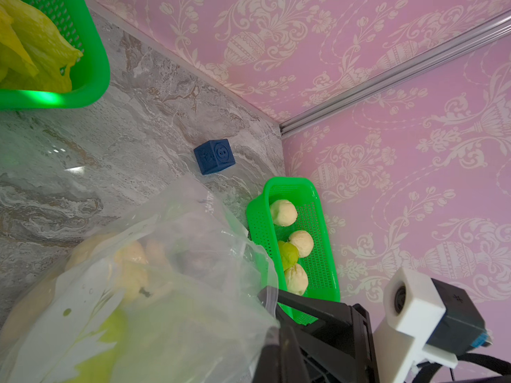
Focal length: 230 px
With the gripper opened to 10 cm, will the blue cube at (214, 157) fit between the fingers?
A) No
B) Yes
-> B
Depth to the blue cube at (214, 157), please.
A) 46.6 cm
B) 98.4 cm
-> A
